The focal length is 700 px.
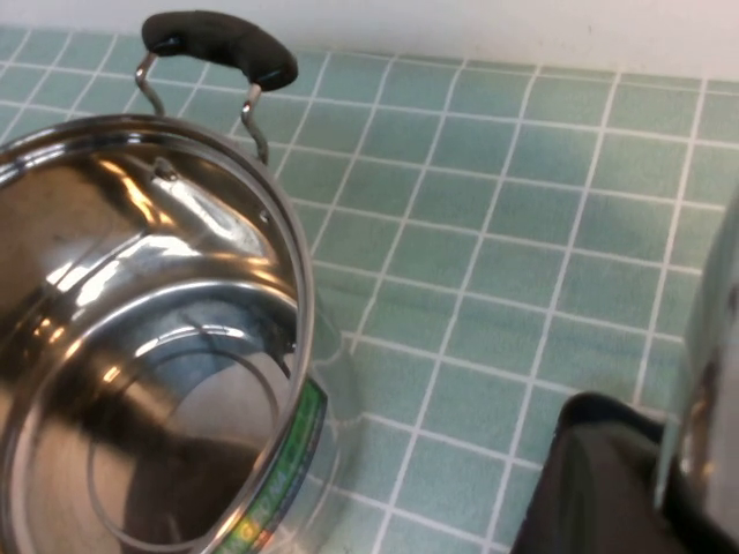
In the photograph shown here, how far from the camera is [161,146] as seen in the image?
0.351 metres

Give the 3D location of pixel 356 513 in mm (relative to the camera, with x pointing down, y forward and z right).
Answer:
(113, 359, -6)

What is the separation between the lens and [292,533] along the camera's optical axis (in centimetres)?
31.3

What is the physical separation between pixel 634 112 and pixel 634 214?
7.7 cm

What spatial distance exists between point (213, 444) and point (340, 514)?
8.1 centimetres

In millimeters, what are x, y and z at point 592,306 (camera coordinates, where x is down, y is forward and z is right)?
(8, 390, 125)

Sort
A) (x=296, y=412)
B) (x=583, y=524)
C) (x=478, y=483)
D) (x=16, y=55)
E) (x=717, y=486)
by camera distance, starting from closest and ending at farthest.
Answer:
1. (x=583, y=524)
2. (x=717, y=486)
3. (x=296, y=412)
4. (x=478, y=483)
5. (x=16, y=55)

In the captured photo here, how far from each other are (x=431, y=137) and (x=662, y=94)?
0.486ft

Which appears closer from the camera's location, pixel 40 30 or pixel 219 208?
pixel 219 208

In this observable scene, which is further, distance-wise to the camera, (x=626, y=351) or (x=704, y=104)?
(x=704, y=104)

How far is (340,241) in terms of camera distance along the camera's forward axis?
443mm

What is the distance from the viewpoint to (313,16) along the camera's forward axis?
50.6 centimetres

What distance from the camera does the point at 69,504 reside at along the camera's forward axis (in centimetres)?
37.9

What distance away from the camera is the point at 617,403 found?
0.338 metres

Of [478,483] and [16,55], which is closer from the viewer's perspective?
[478,483]

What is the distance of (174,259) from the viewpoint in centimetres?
40.0

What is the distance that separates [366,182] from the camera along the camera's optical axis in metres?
0.463

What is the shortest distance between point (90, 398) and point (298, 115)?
23.7cm

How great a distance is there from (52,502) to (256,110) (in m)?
0.293

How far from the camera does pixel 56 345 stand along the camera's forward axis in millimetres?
404

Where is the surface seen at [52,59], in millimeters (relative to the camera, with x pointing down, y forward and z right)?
(-192, 581, -259)

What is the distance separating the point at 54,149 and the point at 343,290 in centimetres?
17.4

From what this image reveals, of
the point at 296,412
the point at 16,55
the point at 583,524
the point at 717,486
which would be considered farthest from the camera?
the point at 16,55
